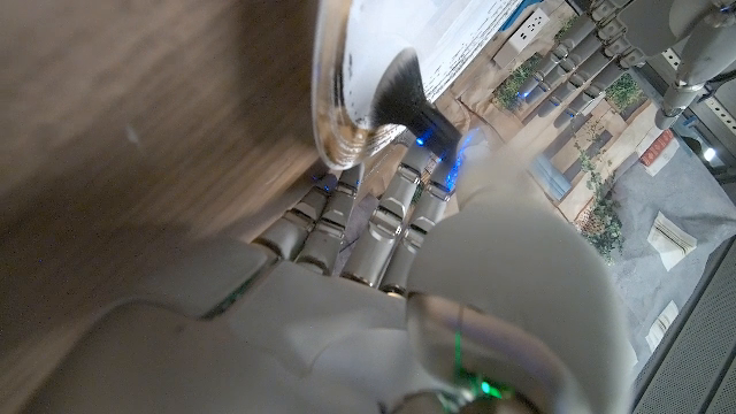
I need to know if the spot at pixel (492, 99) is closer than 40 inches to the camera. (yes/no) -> Yes.
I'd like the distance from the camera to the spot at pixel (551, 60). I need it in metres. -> ~0.318 metres.
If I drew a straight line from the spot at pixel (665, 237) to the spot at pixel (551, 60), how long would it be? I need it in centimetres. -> ~77.4 centimetres.
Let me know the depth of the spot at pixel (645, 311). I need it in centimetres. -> ~69.5 centimetres.
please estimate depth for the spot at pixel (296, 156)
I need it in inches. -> ~4.7 inches.
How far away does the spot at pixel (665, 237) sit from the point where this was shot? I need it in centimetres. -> ~72.9 centimetres.
